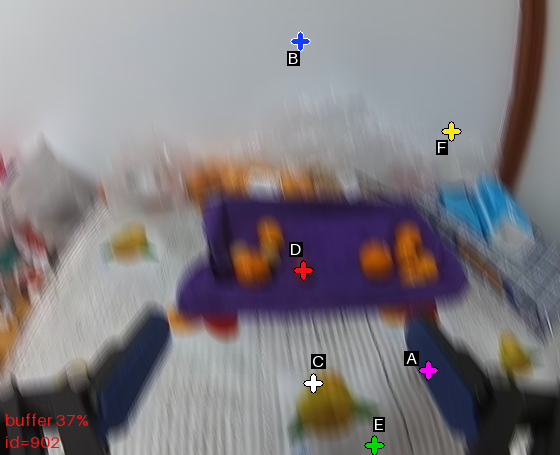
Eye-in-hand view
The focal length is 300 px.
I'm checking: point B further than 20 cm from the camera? yep
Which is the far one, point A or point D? point D
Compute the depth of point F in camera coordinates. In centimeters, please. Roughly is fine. 61 cm
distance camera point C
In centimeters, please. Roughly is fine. 25 cm
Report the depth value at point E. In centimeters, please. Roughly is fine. 20 cm
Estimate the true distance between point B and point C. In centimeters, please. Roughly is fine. 56 cm
